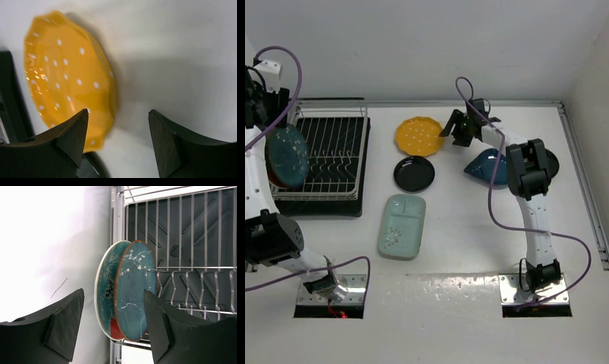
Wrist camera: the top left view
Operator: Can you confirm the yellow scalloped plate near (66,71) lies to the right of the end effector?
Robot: No.
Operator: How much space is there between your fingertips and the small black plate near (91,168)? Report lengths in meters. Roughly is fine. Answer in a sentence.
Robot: Measured at the fingertips, my distance to the small black plate near (91,168) is 0.13m.
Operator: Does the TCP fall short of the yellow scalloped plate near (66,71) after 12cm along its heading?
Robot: No.
